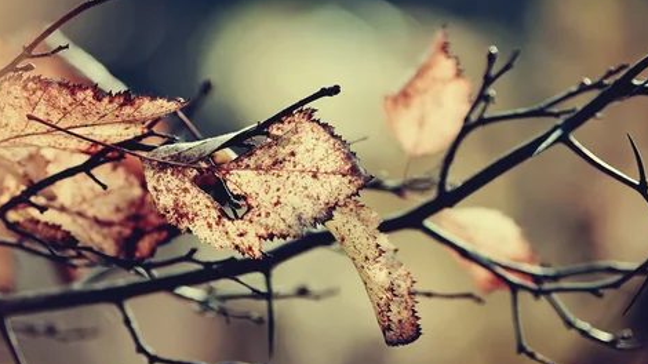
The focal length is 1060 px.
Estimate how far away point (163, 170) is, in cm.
19.5
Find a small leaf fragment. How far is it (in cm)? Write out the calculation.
Pixel: (259, 184)
Edge pixels: (155, 200), (361, 170)
Size in pixels = sqrt((361 - 155)^2 + (200 - 170)^2) = 208 px
Actual size ≈ 3.8 cm
Depth = focal length * actual size / size in pixels = 1060 * 3.8 / 208 = 19.4 cm
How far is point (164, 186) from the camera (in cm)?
19.4
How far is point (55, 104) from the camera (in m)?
0.195
